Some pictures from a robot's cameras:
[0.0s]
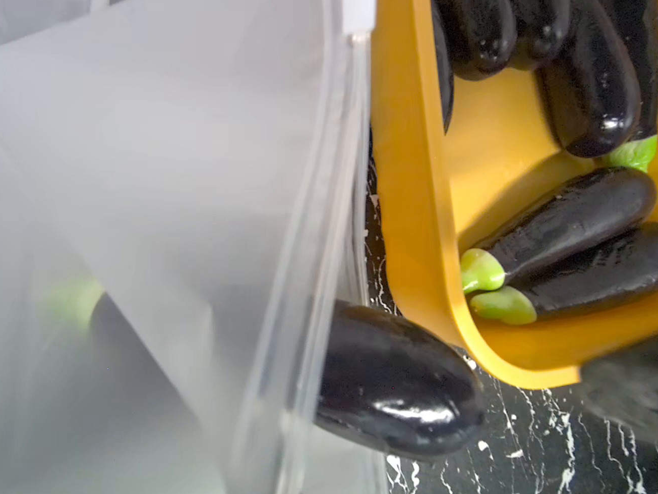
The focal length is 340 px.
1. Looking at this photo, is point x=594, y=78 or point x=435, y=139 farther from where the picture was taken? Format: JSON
{"value": "point x=594, y=78"}
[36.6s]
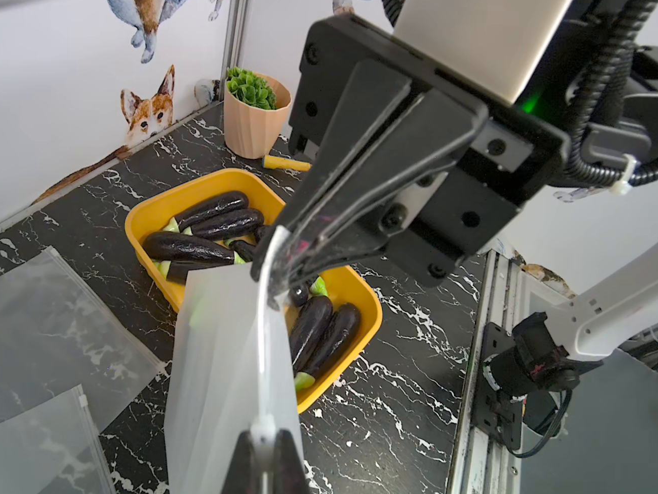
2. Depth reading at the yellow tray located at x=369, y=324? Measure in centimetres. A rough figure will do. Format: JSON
{"value_cm": 51}
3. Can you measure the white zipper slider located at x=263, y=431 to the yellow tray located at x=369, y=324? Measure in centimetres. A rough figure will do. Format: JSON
{"value_cm": 44}
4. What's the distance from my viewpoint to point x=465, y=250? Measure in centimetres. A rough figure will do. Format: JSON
{"value_cm": 15}
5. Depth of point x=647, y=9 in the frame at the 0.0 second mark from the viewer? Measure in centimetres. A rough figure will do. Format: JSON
{"value_cm": 27}
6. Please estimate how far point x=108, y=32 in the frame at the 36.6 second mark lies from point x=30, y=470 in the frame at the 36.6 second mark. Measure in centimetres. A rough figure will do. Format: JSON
{"value_cm": 55}
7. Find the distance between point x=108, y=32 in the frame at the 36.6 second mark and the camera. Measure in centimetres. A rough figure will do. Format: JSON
{"value_cm": 47}
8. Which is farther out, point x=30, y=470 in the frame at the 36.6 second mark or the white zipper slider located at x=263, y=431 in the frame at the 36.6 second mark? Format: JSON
{"value": "point x=30, y=470 in the frame at the 36.6 second mark"}
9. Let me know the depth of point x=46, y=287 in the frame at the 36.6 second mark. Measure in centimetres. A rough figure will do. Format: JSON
{"value_cm": 39}
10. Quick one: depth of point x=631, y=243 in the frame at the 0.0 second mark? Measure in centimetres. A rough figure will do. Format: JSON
{"value_cm": 26}
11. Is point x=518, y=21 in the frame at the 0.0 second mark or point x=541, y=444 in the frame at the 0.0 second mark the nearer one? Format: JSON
{"value": "point x=518, y=21 in the frame at the 0.0 second mark"}
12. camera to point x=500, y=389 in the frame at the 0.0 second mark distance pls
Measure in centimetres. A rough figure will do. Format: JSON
{"value_cm": 26}
